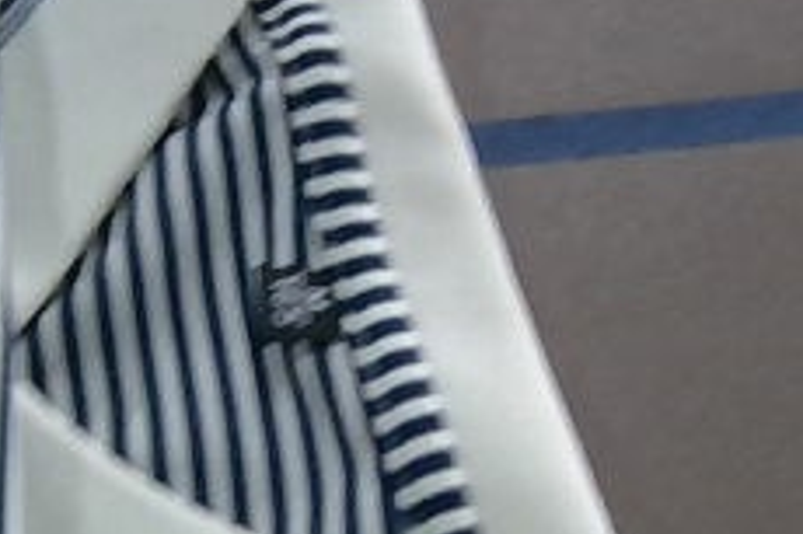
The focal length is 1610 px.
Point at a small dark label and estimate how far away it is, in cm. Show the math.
Pixel: (291, 301)
Endpoints: (249, 305), (336, 305)
Apparent size = 336 - 249 = 87 px
Physical size ≈ 1.5 cm
Depth = focal length · physical size / apparent size = 1610 · 1.5 / 87 = 27.8 cm
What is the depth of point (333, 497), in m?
0.256
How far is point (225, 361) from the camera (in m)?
0.266
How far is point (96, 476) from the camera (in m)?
0.249
